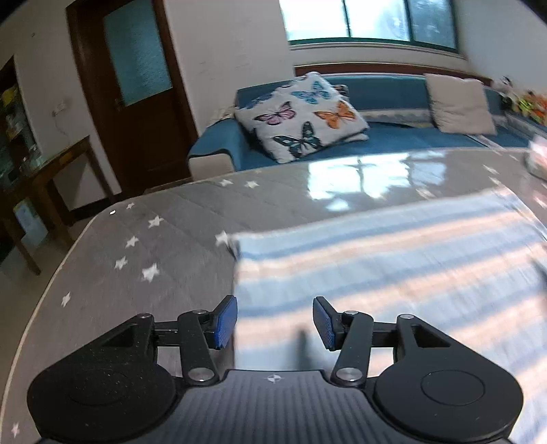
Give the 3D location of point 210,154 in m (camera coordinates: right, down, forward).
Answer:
(-0.274, -0.363, 1.009)

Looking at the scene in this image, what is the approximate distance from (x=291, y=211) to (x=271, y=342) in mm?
184

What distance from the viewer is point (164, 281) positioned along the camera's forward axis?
0.264 m

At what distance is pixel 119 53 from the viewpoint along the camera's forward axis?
1.447 meters

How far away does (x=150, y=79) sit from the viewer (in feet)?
5.547

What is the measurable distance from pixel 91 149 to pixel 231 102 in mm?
1287

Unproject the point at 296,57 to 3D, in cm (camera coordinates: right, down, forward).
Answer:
(18.2, -160.3, 180.6)

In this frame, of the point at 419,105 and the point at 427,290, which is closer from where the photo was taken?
the point at 427,290

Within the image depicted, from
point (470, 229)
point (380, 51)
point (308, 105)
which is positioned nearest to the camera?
point (470, 229)

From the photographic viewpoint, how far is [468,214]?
259 mm

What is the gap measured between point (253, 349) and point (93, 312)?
21.4 cm

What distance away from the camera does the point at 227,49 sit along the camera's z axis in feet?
4.470

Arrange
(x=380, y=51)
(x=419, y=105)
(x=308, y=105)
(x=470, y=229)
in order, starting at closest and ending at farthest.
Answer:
(x=470, y=229) → (x=308, y=105) → (x=419, y=105) → (x=380, y=51)

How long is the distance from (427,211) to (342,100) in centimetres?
128.8

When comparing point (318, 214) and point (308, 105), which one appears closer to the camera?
point (318, 214)

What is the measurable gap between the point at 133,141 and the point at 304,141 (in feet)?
5.186

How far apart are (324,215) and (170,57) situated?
71.17 inches

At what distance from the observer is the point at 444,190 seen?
12.13 inches

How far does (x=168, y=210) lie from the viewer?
39.0cm

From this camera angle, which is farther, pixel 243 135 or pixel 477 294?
pixel 243 135

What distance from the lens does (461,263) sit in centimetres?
20.7

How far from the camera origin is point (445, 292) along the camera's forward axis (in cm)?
18.9

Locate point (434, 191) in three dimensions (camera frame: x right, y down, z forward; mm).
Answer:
(228, -71, 310)
